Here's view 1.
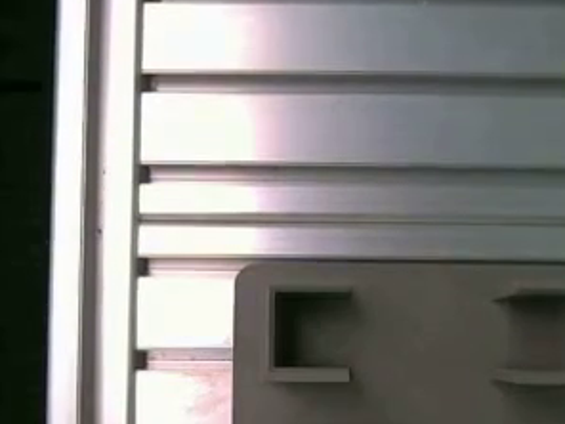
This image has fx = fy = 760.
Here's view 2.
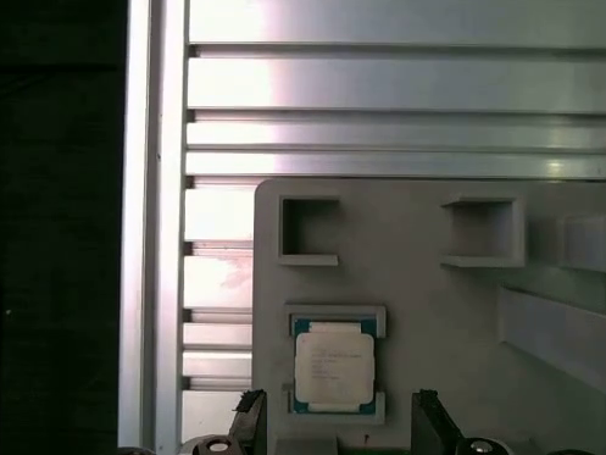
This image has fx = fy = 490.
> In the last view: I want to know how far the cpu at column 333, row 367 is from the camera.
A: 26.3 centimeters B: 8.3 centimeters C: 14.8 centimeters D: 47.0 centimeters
A
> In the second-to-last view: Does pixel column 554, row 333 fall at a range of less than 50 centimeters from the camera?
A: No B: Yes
B
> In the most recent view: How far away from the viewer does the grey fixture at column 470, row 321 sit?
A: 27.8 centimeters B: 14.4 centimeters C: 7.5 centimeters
A
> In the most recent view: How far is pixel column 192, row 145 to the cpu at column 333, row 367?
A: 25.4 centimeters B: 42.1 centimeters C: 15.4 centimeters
C
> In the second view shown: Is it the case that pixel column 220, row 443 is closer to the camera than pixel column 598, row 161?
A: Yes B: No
A
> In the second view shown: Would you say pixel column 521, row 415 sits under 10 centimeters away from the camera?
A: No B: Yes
A
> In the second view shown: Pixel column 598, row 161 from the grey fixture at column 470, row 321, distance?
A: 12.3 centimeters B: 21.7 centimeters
A
